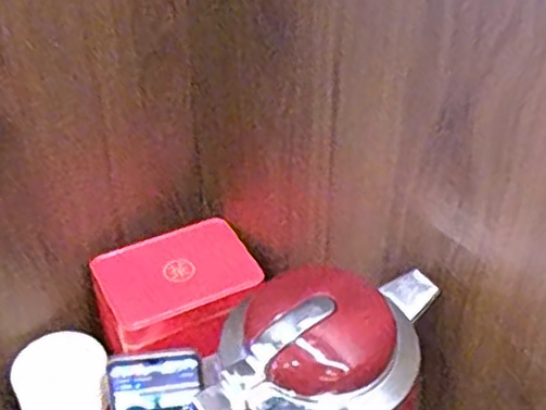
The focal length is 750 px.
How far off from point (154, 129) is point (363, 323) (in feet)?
0.960

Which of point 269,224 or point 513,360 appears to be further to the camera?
point 269,224

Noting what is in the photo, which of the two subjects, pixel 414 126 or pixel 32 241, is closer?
pixel 414 126

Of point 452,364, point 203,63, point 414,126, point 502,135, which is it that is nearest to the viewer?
point 502,135

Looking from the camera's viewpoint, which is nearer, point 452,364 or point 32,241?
point 452,364

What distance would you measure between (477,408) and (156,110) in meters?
0.347

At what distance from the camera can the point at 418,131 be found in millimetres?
451

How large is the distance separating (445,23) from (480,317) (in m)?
0.187

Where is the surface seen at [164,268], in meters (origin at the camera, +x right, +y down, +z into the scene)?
(-0.095, 0.055, 0.662)

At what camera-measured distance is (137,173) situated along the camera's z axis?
0.657 m

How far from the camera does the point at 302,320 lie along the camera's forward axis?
42.6 centimetres

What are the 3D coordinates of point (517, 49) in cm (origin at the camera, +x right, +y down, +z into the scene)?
(12.0, -7.6, 36.8)

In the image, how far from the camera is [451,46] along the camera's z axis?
400 mm

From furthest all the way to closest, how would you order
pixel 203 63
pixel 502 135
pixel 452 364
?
pixel 203 63 → pixel 452 364 → pixel 502 135

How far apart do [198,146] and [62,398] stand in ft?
0.831

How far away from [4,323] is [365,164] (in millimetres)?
380

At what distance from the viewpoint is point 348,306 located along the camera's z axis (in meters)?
0.428

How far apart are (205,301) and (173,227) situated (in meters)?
0.088

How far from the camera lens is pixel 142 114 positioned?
62.9cm

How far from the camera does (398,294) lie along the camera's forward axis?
0.475m

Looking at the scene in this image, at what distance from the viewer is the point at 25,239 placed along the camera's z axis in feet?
2.129

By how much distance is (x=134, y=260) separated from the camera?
2.189 ft

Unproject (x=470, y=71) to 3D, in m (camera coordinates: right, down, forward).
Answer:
(0.104, -0.070, 0.397)
